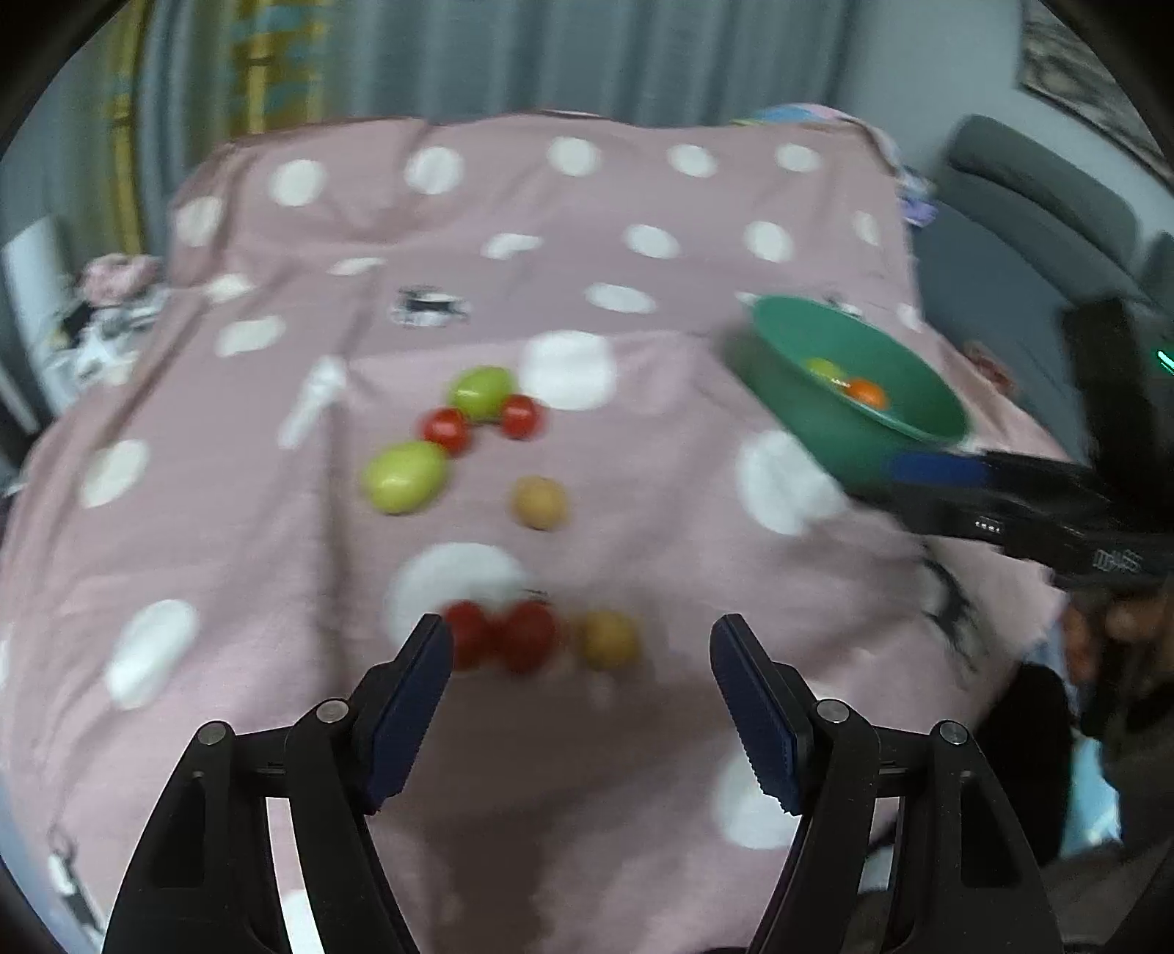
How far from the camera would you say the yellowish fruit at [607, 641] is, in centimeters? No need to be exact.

I'd say 18 centimeters.

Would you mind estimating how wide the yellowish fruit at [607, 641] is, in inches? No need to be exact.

I'd say 1 inch.

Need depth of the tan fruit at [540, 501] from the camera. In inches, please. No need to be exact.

Looks like 9 inches.

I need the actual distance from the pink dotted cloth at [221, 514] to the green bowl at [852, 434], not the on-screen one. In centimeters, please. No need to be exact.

Around 39 centimeters, point to point.

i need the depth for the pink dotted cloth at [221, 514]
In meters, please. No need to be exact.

0.21 meters or so.

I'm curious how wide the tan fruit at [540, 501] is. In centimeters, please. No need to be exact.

About 3 centimeters.

